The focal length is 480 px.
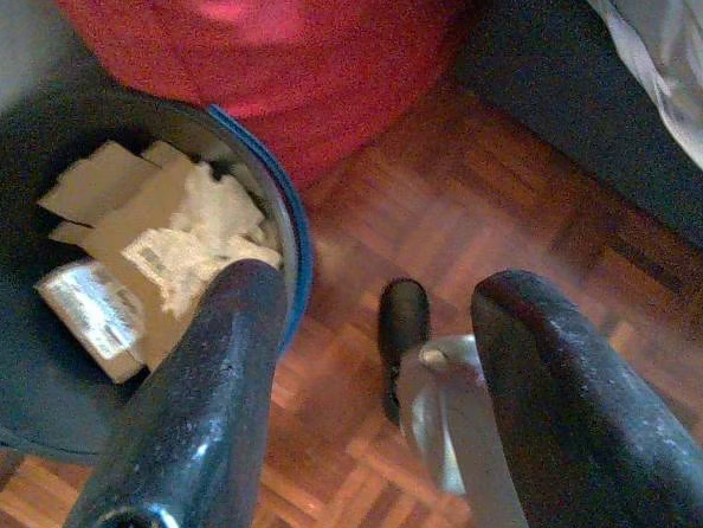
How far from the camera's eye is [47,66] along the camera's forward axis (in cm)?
36.8

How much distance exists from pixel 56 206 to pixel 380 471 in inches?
20.71

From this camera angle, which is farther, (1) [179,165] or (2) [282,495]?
(2) [282,495]

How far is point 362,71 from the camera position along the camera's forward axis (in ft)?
1.535

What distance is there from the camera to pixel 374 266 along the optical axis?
0.682 m

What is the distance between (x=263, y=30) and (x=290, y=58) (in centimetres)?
4.5

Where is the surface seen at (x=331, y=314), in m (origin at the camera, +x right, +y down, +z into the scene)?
(-0.029, 0.072, 0.679)

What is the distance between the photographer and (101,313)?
1.645 feet

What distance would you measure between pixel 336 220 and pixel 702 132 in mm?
429

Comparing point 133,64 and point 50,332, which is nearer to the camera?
point 133,64

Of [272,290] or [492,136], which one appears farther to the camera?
[492,136]

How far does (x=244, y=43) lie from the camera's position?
1.055 feet

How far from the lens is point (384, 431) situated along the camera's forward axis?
67.5 cm

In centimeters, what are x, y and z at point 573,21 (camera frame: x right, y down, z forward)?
(21.4, -23.4, 46.0)

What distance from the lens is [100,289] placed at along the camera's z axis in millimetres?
509

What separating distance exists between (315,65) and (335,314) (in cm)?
37.0

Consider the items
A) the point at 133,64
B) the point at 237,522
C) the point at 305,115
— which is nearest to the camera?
the point at 237,522

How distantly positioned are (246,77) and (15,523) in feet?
2.306

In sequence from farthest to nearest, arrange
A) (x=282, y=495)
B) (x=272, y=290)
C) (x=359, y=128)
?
(x=282, y=495), (x=359, y=128), (x=272, y=290)

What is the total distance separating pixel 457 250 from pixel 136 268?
422 millimetres

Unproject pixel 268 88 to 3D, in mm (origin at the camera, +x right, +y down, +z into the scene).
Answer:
(-67, -140, 379)

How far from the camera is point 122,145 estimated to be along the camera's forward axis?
17.93 inches

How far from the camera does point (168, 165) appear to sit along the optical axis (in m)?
0.477
